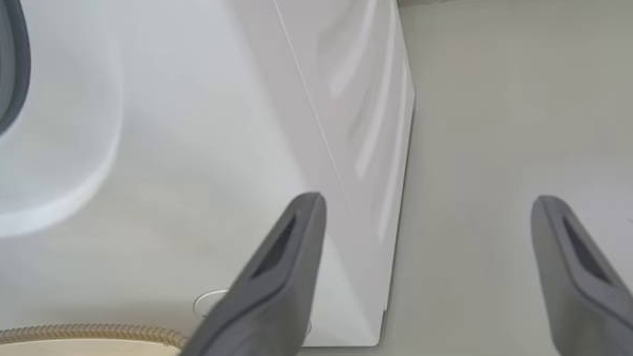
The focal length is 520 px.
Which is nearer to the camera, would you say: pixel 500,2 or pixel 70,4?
Pixel 70,4.
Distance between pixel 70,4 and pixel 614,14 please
About 81.1 centimeters.
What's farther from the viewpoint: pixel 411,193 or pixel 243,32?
Pixel 411,193.
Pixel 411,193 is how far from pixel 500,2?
About 49.9 centimeters.
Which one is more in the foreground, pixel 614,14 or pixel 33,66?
Pixel 33,66.
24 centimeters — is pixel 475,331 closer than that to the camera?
No.
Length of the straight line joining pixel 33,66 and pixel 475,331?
About 42.4 centimeters.
